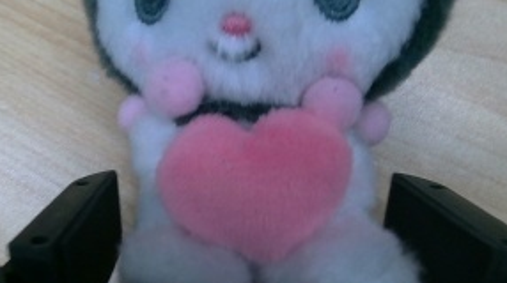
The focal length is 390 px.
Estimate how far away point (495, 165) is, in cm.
11.0
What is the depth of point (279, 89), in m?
0.067
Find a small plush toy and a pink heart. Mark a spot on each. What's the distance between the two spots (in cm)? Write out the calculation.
Small plush toy: at (257, 55), depth ≈ 6.5 cm
Pink heart: at (252, 183), depth ≈ 5.9 cm
Difference across the image ≈ 2.2 cm
Depth difference = 6.5 - 5.9 = 0.6 cm
Straight-line distance = sqrt(difference across the image^2 + depth difference^2) = sqrt(2.2^2 + 0.6^2) = 2.3 cm
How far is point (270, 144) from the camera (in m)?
0.061
